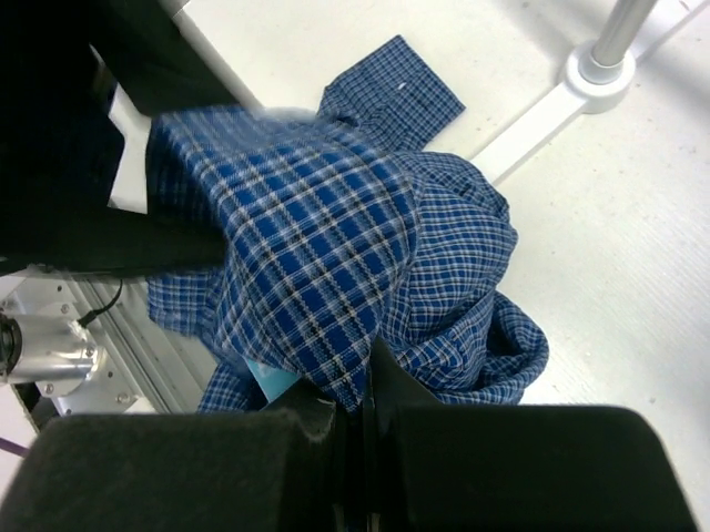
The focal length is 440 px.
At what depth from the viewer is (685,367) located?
0.340 metres

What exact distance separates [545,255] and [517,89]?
162mm

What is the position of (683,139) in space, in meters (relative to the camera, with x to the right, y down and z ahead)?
(0.282, -0.113, 0.370)

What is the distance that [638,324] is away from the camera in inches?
13.89

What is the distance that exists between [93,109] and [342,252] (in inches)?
3.46

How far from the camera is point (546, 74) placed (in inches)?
15.98

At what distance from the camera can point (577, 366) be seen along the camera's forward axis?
358mm

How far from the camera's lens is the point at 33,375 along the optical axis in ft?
1.340

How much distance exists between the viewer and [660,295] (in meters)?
0.353

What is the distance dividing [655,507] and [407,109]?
0.423 metres

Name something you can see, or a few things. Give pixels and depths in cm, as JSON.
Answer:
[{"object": "rack post", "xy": [599, 72], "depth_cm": 36.0}, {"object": "shirt", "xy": [322, 244], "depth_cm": 11.4}]

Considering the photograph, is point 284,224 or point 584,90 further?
point 584,90

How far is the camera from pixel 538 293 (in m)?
0.374

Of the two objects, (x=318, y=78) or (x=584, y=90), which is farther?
(x=318, y=78)

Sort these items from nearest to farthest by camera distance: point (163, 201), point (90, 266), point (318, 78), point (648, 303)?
point (90, 266) → point (163, 201) → point (648, 303) → point (318, 78)

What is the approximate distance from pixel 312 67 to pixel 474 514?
49.7 cm

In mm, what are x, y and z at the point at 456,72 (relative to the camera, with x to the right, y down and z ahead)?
(98, -195, 425)

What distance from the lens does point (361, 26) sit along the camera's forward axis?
0.459 m
